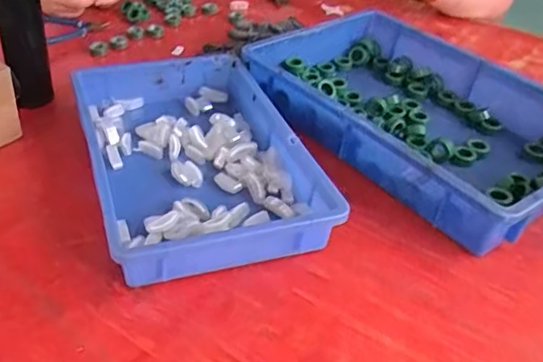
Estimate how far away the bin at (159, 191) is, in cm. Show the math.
Opposite edges: (108, 248), (346, 201)
Actual size ≈ 29.9 cm
Size in pixels = sqrt((346 - 108)^2 + (248 - 201)^2) = 243 px
Focal length ≈ 560 px
Distance = focal length * actual size / size in pixels = 560 * 29.9 / 243 = 68.9 cm
